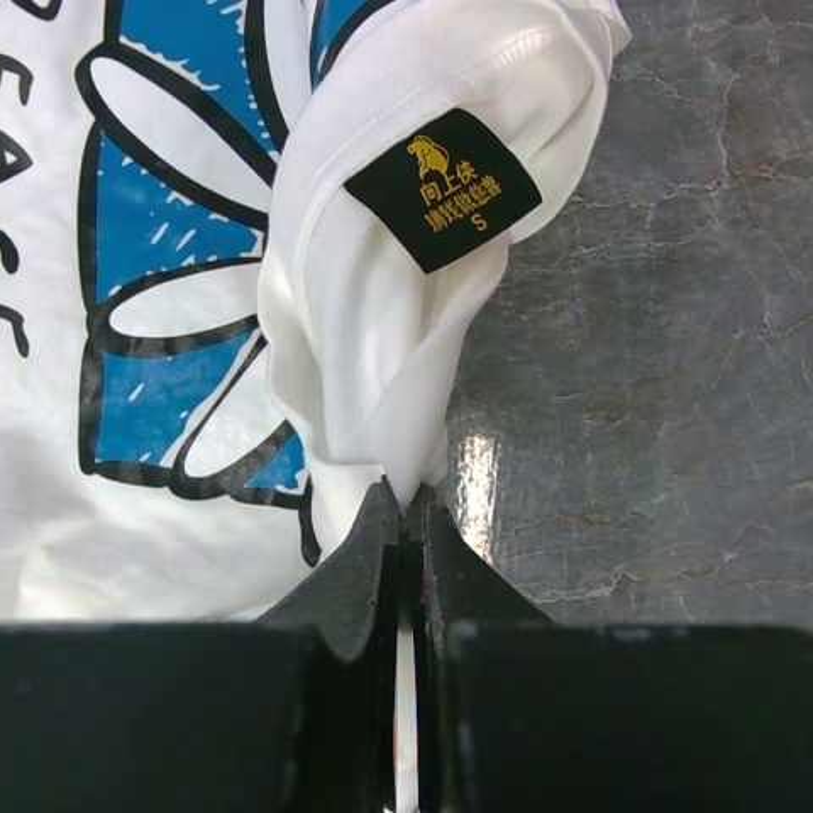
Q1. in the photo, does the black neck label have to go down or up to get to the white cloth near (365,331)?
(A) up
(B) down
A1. B

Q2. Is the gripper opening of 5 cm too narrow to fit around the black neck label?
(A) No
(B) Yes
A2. A

